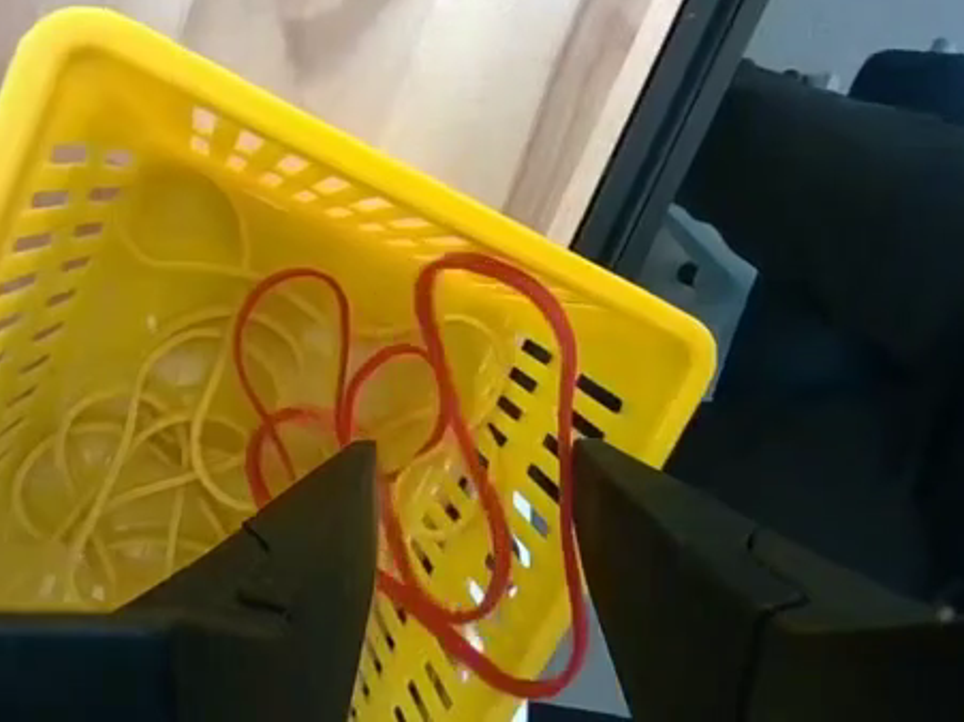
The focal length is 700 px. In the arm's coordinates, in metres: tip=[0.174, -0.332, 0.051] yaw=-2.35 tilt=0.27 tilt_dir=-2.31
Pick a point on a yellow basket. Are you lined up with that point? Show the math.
Yellow basket: pixel (161, 186)
Where the gripper would land: (401, 356)
Error right in the image ≈ -0.046 m
Error up in the image ≈ 0.038 m
Image right, in the arm's axes = (cos(yaw), sin(yaw)) = (cos(-2.35), sin(-2.35)) = (-0.703, -0.711)
Image up, in the arm's axes = (-sin(yaw), cos(yaw)) = (0.711, -0.703)
Move = error right × image right + error up × image up = -0.046 × (-0.703, -0.711) + 0.038 × (0.711, -0.703) = (0.059, 0.006) m
Goal = tip + move = (0.174, -0.332) + (0.059, 0.006) = (0.233, -0.326) m
Distance to move = √(0.059² + 0.006²) = 0.059 m
Lined up (within 0.02 m)? 0.059 ≥ 0.02, so no
